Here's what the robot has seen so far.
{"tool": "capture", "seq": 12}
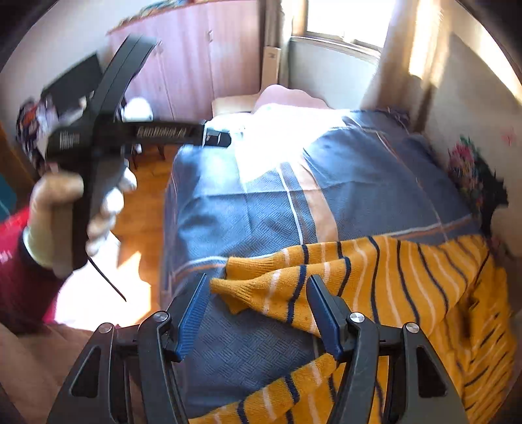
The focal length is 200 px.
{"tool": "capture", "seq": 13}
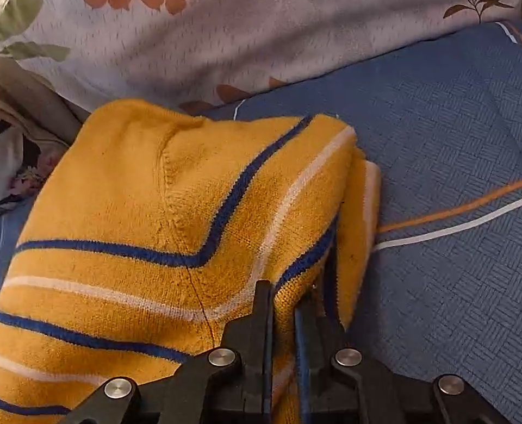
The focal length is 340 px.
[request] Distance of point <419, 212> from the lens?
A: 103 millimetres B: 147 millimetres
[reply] B
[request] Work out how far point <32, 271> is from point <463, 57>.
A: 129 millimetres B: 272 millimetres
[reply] B
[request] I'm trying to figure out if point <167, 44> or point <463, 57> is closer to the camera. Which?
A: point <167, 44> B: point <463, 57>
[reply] B
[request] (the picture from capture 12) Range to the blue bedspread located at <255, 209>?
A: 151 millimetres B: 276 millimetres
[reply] B
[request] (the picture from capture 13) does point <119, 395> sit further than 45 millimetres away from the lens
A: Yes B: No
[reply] A
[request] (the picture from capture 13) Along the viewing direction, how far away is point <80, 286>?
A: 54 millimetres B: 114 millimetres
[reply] B
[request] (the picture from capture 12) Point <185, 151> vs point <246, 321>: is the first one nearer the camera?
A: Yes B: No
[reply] B
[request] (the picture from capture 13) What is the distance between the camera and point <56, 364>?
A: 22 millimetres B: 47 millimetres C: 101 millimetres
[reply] C
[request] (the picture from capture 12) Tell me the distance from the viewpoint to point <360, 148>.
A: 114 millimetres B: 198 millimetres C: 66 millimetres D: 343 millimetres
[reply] D
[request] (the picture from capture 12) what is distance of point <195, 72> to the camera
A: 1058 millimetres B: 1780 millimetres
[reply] A
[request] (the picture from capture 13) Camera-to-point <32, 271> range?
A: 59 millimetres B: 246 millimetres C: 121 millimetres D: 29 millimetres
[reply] C
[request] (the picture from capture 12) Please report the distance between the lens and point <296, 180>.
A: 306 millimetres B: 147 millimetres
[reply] A
